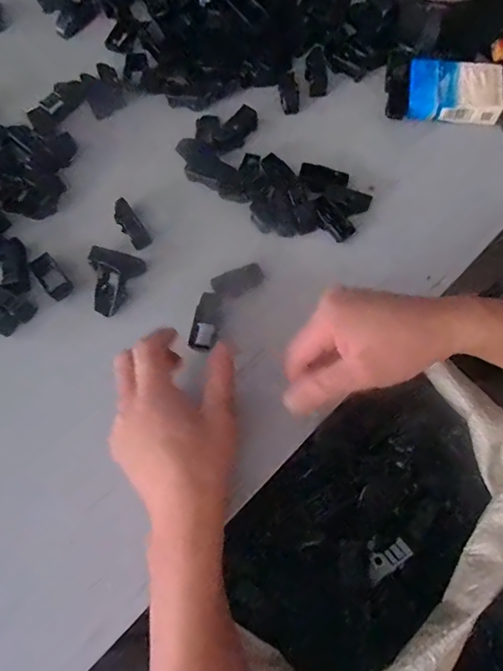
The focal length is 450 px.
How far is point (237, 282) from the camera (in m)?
0.40
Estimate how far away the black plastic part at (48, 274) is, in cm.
41.7
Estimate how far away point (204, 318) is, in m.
0.38
